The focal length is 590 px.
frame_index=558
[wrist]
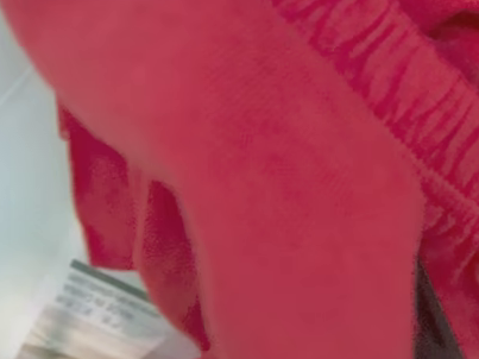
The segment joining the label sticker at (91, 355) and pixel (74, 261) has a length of 2 cm.
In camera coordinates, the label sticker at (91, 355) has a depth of 13 cm.
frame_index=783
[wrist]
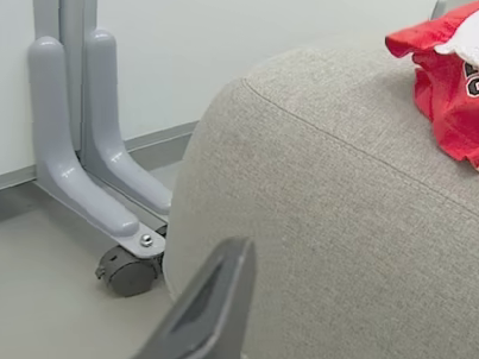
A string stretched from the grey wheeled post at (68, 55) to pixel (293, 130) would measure 39 cm.
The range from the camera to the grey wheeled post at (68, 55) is 72 cm.
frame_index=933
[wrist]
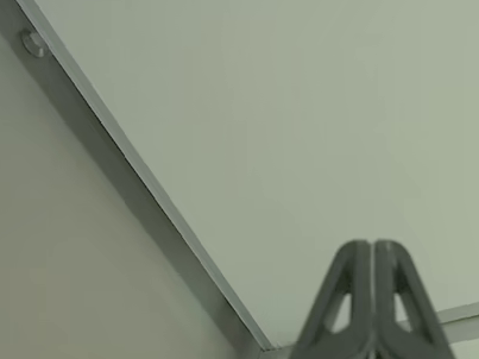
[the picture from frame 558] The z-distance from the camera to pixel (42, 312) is 13 cm.
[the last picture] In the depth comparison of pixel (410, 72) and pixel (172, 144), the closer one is pixel (410, 72).
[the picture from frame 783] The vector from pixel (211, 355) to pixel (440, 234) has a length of 30 cm.
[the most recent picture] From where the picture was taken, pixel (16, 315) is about 67 cm away.
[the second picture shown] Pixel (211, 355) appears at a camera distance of 8 cm.
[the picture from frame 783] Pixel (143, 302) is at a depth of 69 cm.
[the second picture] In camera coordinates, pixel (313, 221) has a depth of 40 cm.
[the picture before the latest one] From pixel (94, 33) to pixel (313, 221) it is 44 cm.
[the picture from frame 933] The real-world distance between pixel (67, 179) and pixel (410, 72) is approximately 46 cm.
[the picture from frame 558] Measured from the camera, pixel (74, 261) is 13 cm away.
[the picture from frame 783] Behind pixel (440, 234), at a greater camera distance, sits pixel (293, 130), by 8 cm.
